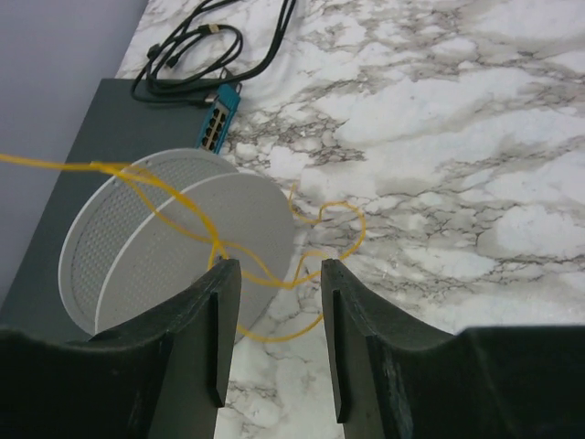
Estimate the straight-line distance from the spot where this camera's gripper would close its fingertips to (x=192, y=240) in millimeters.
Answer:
134

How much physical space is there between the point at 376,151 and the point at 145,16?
0.59 m

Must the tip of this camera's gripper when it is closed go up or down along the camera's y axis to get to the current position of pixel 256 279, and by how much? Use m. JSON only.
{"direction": "down", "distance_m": 0.037}

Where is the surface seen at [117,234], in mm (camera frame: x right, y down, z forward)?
(-143, 11, 288)

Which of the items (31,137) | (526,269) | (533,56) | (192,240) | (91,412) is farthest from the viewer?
(31,137)

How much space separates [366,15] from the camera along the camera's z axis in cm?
44.4

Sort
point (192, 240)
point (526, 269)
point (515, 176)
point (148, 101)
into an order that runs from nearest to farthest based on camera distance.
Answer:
point (192, 240) < point (526, 269) < point (515, 176) < point (148, 101)

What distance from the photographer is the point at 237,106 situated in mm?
504

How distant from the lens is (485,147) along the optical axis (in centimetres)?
33.4

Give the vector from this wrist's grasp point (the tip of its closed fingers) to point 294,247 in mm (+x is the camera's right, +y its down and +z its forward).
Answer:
(6, 9, 252)

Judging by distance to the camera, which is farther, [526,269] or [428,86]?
[428,86]

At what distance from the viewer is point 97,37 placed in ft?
2.27

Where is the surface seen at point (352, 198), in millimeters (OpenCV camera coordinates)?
(61, -24, 384)

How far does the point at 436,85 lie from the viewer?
375 millimetres

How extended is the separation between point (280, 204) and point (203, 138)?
0.20 m

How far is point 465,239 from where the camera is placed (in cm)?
32.1

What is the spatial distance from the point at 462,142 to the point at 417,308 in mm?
165

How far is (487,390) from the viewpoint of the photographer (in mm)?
31

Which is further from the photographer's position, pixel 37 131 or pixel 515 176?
pixel 37 131

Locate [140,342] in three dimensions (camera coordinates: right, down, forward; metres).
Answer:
(-0.028, 0.022, 0.064)

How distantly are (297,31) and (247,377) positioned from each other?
0.45 meters

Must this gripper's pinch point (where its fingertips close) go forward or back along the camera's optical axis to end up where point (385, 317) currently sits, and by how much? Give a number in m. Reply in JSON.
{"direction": "back", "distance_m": 0.065}

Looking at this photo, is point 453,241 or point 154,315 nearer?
point 154,315

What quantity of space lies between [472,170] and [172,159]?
26.9cm

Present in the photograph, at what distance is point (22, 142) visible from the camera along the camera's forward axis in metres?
0.62

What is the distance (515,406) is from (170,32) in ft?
2.45

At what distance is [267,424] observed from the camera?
359 mm
